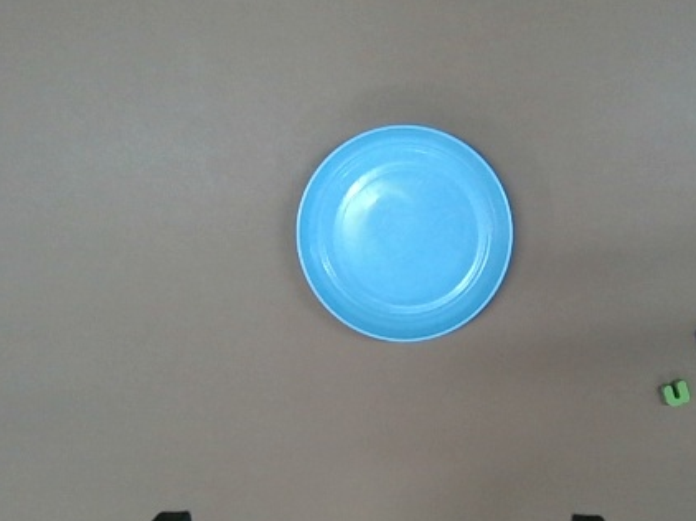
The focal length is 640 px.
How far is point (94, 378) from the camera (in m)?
0.636
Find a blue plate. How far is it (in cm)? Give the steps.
Position in the image: (406, 233)
Opposite edges: (297, 233), (512, 233)
Size in the image = 512 − 297 = 215 px
True size ≈ 19.8 cm
Depth = focal length × true size ÷ size in the image = 640 × 19.8 ÷ 215 = 58.9 cm
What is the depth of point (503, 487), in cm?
66.4
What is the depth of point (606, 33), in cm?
58.5
